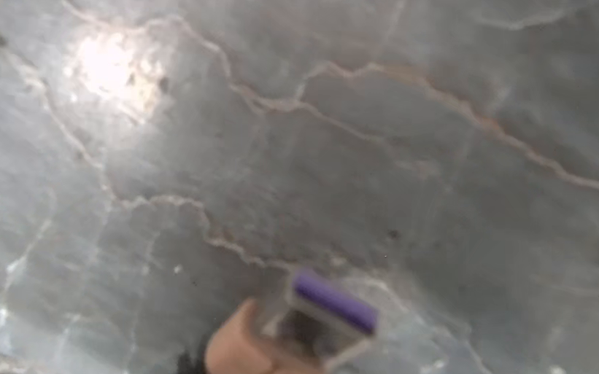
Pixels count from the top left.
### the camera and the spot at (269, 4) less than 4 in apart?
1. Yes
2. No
1

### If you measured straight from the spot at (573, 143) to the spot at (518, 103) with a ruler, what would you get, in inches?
0.4 in

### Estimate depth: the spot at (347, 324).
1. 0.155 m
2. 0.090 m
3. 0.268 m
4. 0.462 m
2

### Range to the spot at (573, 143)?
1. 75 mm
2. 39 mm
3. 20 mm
1

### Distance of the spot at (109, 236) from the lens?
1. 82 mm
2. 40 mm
1

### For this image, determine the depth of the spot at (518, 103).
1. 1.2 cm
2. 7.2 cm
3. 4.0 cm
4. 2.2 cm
2

